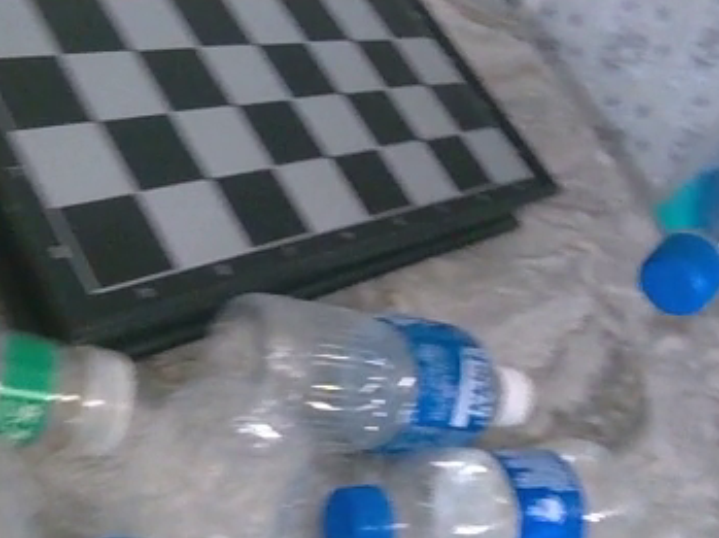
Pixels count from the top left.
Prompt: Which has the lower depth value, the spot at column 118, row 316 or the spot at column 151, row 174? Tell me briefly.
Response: The spot at column 118, row 316 is in front.

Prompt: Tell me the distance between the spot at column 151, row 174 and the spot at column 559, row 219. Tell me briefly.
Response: It comes to 13.5 inches.

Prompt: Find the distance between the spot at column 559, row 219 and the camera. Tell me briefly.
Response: About 23.7 inches.

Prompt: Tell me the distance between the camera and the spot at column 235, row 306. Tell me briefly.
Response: It's roughly 13.0 inches from the lens.

